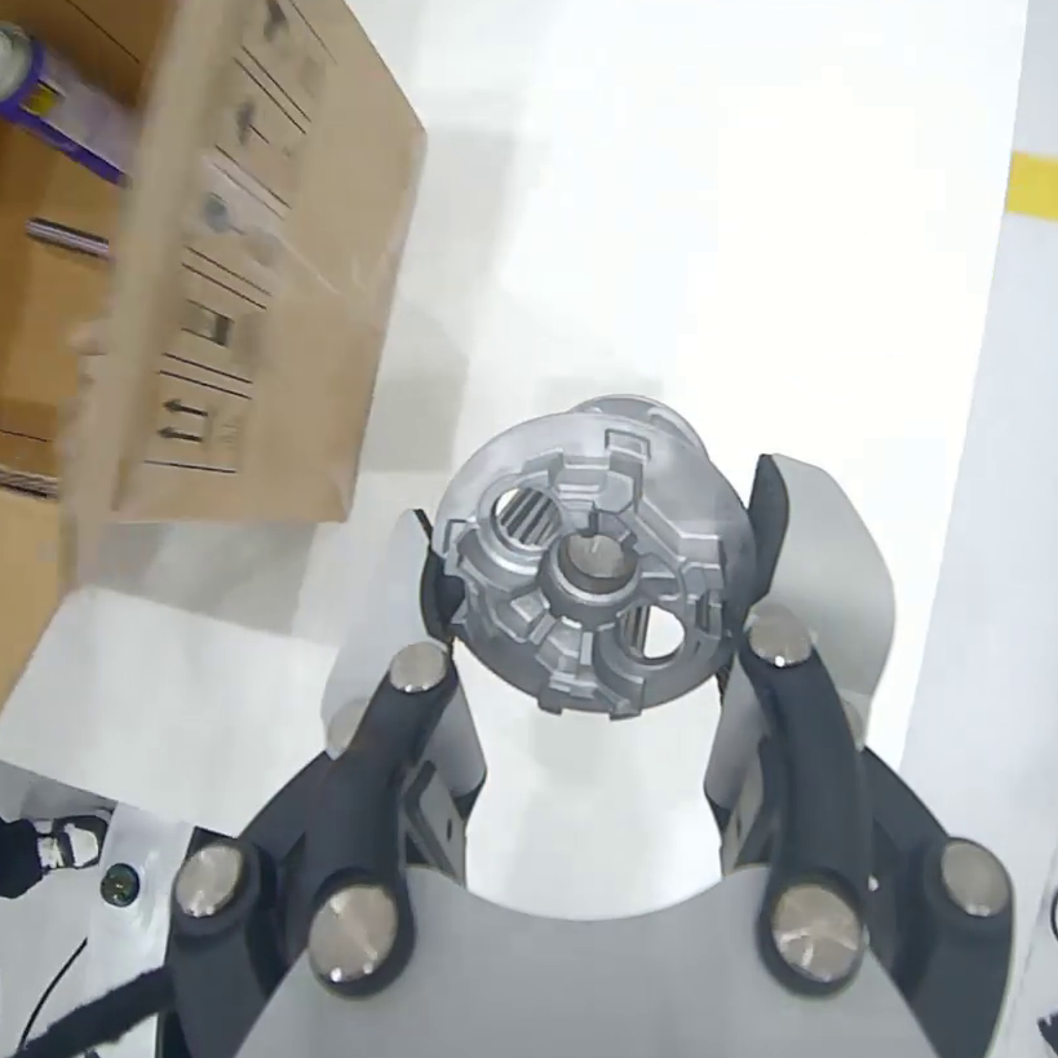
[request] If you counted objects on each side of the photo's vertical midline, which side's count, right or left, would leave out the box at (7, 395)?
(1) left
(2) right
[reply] (2) right
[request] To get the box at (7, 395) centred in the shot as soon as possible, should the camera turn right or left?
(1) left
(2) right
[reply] (1) left
